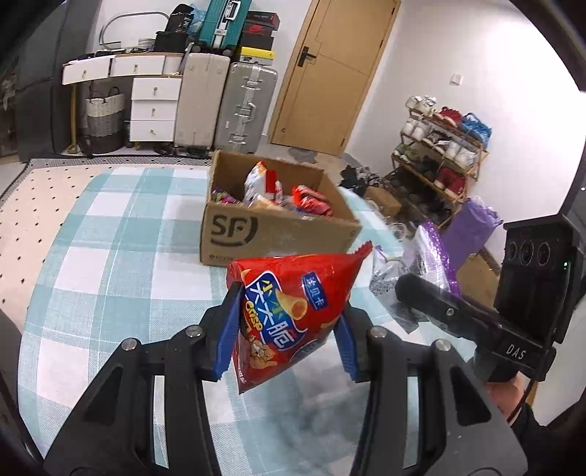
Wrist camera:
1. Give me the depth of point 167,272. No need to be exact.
Approximately 26 centimetres.
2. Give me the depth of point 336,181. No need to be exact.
Approximately 187 centimetres.
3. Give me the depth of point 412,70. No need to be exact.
Approximately 153 centimetres.
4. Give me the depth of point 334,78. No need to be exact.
Approximately 189 centimetres.
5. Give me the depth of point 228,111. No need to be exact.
Approximately 140 centimetres.
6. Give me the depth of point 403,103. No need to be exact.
Approximately 172 centimetres.
